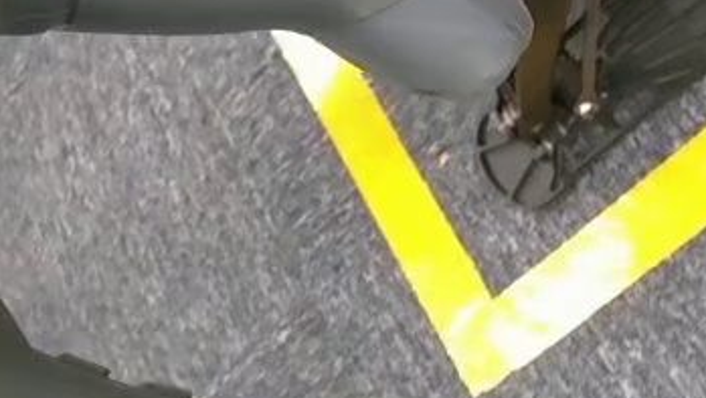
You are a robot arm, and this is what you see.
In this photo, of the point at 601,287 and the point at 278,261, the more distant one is the point at 278,261.
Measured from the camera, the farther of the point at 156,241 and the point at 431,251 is the point at 156,241.
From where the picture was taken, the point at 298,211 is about 1.099 m away.
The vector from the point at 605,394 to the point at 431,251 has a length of 0.257 m.
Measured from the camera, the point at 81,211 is 1.374 m away.
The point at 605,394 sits 0.799 m from the camera.
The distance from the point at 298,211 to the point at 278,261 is 0.068 m.
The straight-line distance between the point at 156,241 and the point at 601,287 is 0.665 m.
